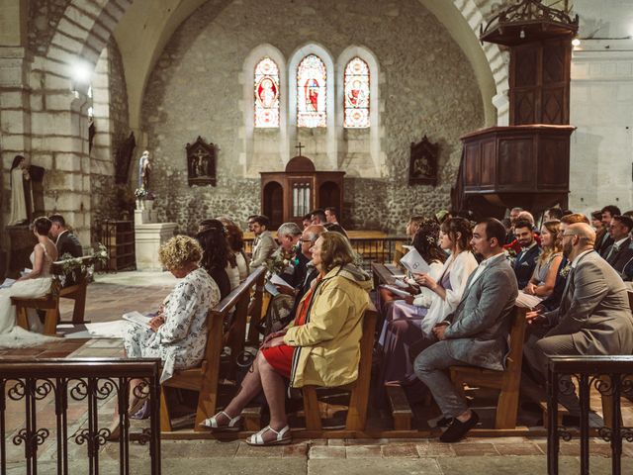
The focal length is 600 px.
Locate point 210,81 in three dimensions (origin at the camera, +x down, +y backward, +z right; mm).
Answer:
(-3951, -15219, -2697)

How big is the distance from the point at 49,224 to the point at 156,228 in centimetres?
624

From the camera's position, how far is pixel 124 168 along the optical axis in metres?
14.2

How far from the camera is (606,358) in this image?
2180mm

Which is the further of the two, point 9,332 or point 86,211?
point 86,211

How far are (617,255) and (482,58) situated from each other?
33.0ft

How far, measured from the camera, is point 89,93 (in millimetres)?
12781

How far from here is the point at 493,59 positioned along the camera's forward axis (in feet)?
33.6

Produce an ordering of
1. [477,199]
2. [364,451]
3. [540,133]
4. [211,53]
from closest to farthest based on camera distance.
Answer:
[364,451]
[540,133]
[477,199]
[211,53]

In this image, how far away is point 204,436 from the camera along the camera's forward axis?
3361 mm

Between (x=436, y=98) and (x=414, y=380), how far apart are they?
12447 mm

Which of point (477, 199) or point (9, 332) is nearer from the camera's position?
point (9, 332)

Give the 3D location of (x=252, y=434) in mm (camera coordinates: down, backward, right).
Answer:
(1095, -3330, -354)

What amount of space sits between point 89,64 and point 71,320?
5.43 m

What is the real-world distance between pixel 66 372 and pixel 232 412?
54.5 inches

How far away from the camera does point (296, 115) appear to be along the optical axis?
15.7 m

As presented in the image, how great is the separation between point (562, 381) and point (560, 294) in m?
0.92

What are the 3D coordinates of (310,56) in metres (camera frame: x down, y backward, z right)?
(-4.68, -15.57, -0.17)

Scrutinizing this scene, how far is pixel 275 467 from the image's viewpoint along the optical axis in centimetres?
297

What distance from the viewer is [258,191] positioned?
50.5 ft

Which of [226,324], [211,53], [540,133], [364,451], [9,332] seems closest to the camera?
[364,451]

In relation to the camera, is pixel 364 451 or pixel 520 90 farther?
pixel 520 90

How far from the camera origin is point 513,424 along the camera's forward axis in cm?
343
